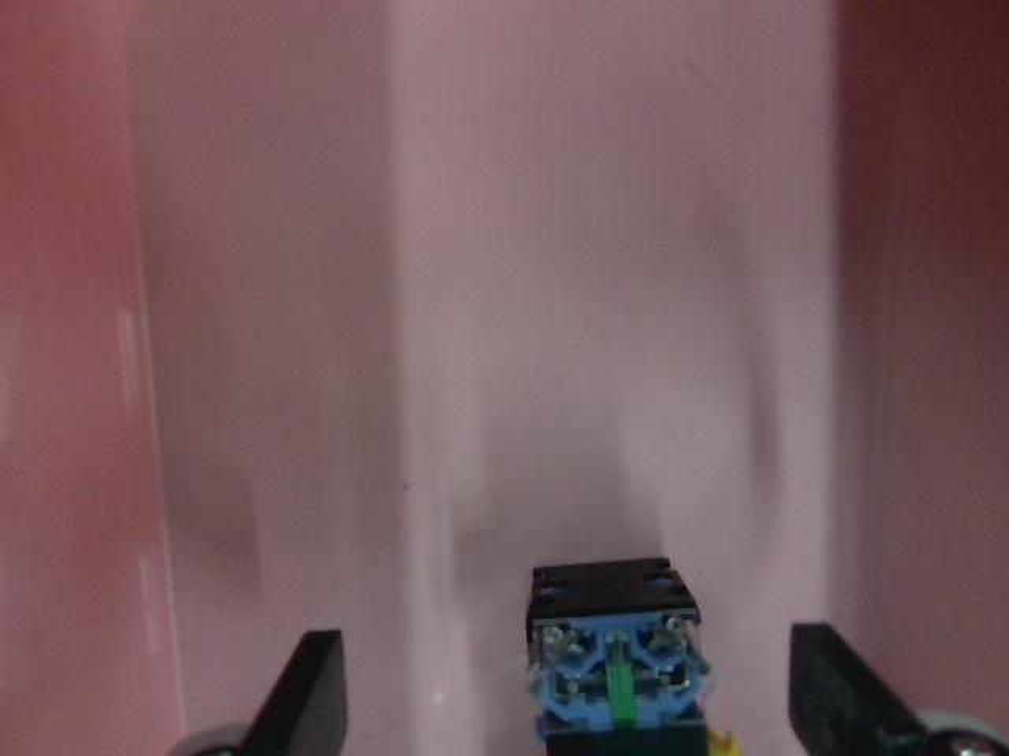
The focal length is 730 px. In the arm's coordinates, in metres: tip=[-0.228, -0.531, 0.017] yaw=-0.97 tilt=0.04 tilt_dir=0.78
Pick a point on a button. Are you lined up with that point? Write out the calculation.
Button: pixel (614, 662)
Where the gripper would land: (562, 644)
Offset right in the image ≈ 0.009 m
Offset up in the image ≈ 0.004 m
Image right, in the arm's axes = (cos(yaw), sin(yaw)) = (cos(-0.97), sin(-0.97)) = (0.565, -0.825)
Image up, in the arm's axes = (-sin(yaw), cos(yaw)) = (0.825, 0.565)
Move = offset right × image right + offset up × image up = 0.009 × (0.565, -0.825) + 0.004 × (0.825, 0.565) = (0.008, -0.005) m
New position = tip + move = (-0.228, -0.531) + (0.008, -0.005) = (-0.220, -0.536) m
Distance to move = √(0.008² + (-0.005)²) = 0.009 m
Lined up (within 0.02 m)? 0.009 < 0.02, so yes
